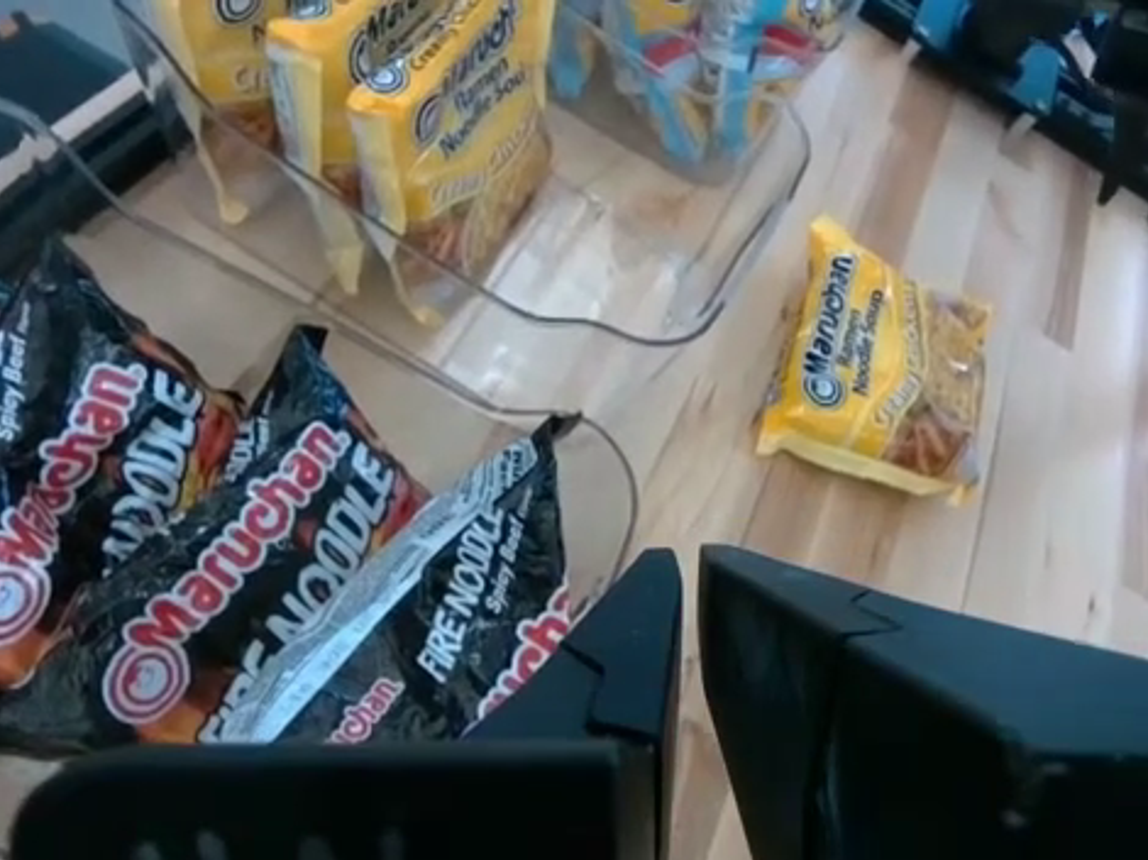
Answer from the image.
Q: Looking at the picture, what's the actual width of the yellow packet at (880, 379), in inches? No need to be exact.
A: About 4 in, judging by the image.
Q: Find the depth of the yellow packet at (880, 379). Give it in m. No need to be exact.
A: Looks like 0.41 m.
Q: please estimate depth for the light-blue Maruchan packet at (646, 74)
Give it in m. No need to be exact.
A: 0.45 m, roughly.
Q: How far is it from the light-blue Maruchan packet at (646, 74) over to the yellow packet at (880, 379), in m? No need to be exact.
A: It comes to 0.22 m.
